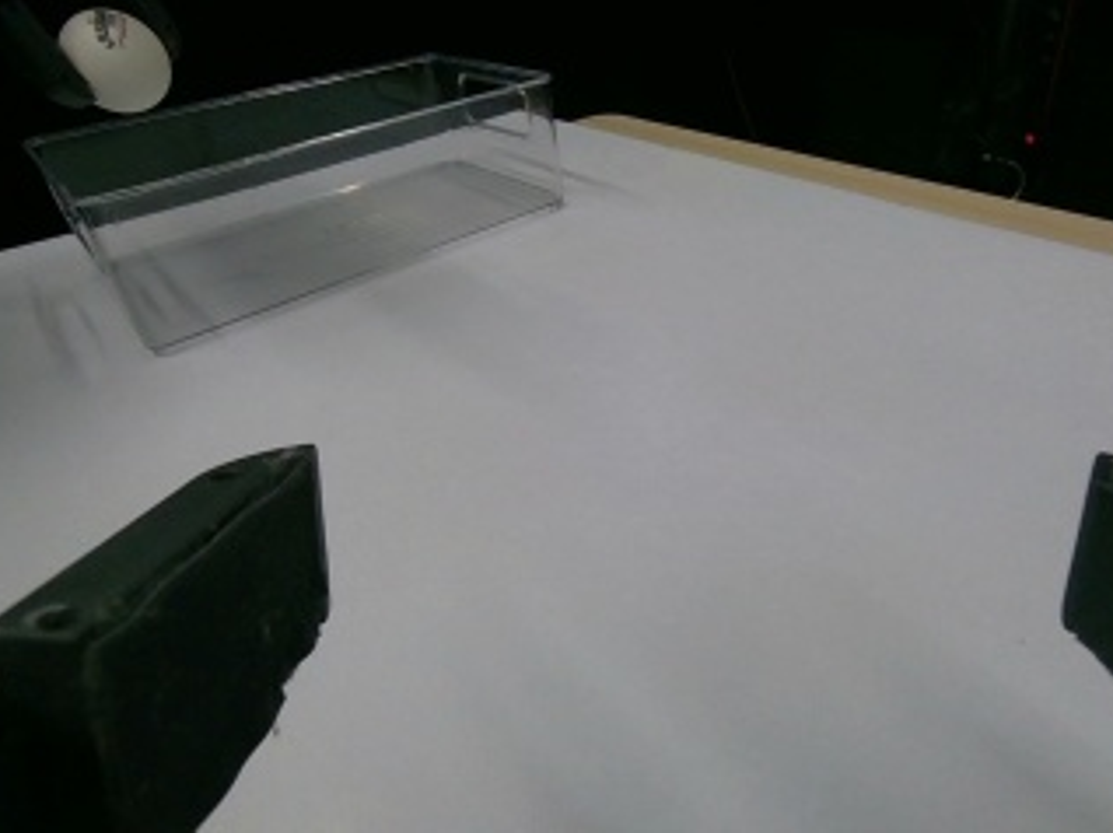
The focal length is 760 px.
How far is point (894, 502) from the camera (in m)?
0.24
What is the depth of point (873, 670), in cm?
19.1
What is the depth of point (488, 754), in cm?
18.3
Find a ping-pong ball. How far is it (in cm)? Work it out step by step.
Location: (110, 47)
Edge pixels: (85, 79), (152, 36)
Apparent span = √((152 - 85)² + (79 - 36)²) = 80 px
True span ≈ 3.3 cm
Distance from the camera = focal length · true span / apparent span = 760 · 3.3 / 80 = 31.4 cm
